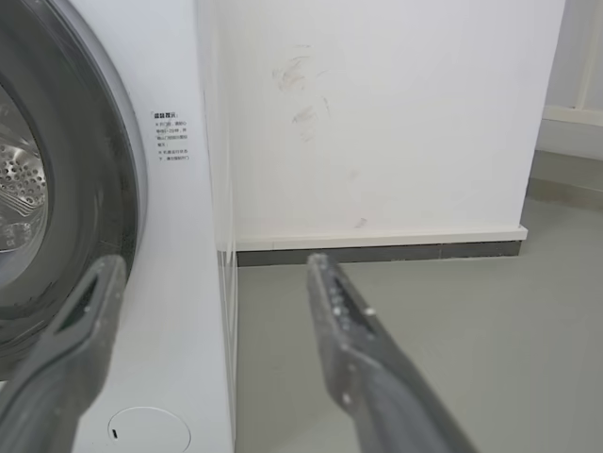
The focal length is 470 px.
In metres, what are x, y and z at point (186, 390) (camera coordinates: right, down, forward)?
(-0.145, 0.208, 0.574)

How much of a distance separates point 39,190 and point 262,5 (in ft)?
2.190

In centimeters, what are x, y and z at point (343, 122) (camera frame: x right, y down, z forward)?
(8.7, -22.9, 106.7)

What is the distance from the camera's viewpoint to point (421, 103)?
41.62 inches

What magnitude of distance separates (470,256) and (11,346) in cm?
106.2

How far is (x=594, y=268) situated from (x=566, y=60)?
0.611 m

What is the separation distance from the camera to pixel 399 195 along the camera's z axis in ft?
3.791

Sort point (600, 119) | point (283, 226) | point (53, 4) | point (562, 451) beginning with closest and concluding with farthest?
point (53, 4) < point (562, 451) < point (283, 226) < point (600, 119)

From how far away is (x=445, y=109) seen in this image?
1.065m

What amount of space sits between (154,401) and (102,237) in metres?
0.272

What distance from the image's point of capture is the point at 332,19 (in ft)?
3.187

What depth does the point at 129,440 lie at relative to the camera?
0.612 meters

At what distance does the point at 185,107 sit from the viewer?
1.389 feet

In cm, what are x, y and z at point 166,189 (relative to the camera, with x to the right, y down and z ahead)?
(-13.4, -3.8, 45.3)

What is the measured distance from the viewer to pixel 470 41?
1.004 meters

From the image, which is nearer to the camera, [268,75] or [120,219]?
[120,219]

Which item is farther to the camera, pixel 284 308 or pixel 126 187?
pixel 284 308

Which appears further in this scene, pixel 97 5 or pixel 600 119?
pixel 600 119

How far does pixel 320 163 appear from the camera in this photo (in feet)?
3.635

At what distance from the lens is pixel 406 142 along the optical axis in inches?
43.15

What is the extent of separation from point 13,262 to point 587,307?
1.067 metres

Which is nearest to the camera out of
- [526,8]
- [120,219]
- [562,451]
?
[120,219]

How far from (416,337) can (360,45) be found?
59.2cm
